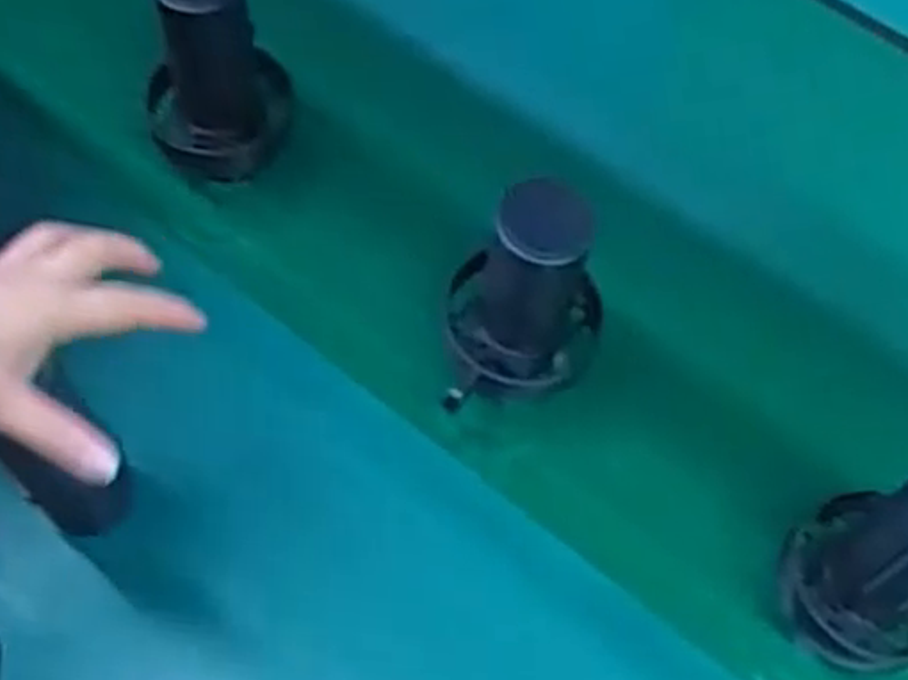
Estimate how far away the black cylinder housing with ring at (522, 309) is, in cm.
67.8
